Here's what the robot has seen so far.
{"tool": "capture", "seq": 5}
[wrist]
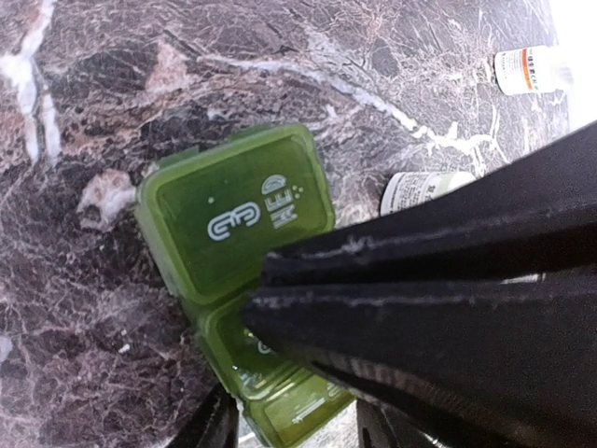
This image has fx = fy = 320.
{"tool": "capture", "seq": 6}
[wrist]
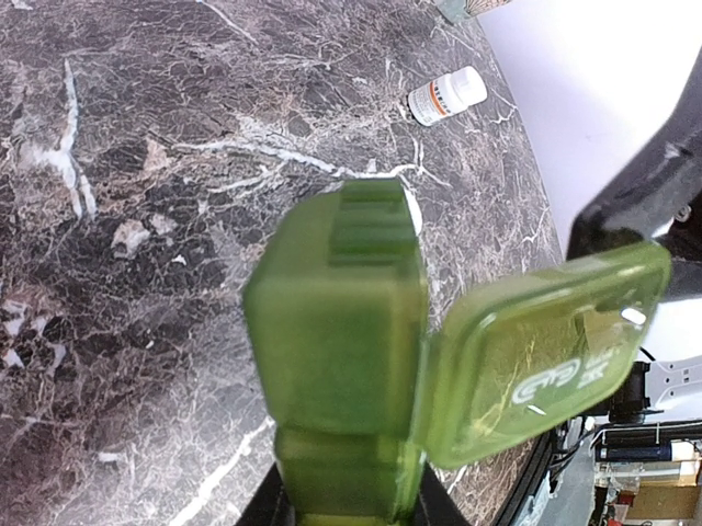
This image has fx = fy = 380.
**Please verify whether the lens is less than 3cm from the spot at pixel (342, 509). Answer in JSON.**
{"value": false}

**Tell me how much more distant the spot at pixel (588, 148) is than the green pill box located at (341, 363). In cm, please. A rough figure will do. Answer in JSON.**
{"value_cm": 50}

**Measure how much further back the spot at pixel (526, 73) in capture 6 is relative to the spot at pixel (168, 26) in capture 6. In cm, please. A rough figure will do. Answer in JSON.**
{"value_cm": 43}

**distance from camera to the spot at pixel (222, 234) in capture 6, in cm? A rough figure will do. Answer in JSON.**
{"value_cm": 16}

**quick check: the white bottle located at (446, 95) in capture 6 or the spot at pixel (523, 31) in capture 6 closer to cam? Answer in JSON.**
{"value": "white bottle located at (446, 95) in capture 6"}

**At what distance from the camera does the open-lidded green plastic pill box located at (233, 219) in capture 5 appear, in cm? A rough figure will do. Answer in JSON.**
{"value_cm": 6}

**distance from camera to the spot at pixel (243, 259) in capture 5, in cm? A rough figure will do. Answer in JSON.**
{"value_cm": 6}

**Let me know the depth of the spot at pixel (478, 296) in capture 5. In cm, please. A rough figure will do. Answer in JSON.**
{"value_cm": 3}

